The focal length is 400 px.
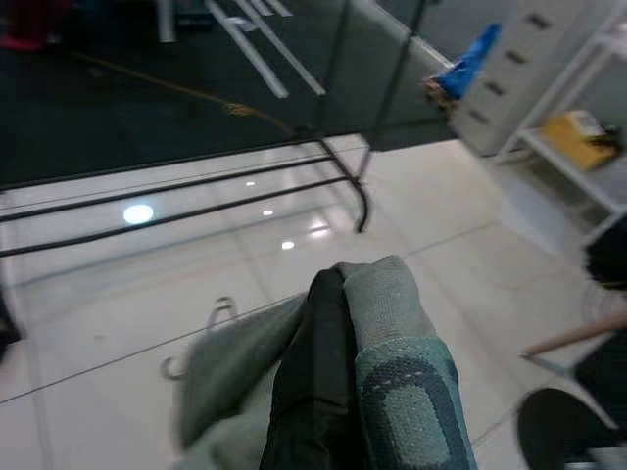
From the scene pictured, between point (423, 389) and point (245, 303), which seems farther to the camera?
point (245, 303)

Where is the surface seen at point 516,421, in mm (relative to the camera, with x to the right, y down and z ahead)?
(528, 499, 1038)

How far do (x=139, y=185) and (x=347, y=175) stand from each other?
640 millimetres

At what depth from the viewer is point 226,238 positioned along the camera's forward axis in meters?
1.15

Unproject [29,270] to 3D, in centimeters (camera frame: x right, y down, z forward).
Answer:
(-70.3, 9.1, 95.5)

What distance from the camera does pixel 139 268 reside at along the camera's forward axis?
3.353 feet

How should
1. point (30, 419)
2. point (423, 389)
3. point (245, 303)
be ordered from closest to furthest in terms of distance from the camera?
point (423, 389), point (30, 419), point (245, 303)

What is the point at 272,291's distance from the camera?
3.548 feet

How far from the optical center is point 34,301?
0.92 m

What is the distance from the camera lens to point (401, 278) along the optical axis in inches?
3.27

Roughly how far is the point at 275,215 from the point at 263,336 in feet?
3.73

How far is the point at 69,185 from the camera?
1.12 meters

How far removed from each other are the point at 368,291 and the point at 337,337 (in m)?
0.01

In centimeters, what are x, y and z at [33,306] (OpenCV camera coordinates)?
(-66.1, 17.1, 91.0)

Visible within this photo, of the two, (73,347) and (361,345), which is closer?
(361,345)

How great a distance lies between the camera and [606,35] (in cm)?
140.1

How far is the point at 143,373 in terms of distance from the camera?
0.88 m

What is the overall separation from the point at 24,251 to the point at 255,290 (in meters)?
0.54

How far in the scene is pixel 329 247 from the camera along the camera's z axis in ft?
4.02

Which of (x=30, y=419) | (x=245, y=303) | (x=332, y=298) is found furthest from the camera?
(x=245, y=303)

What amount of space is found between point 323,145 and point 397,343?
1313mm

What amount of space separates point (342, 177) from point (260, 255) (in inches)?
14.62

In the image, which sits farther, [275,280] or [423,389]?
[275,280]
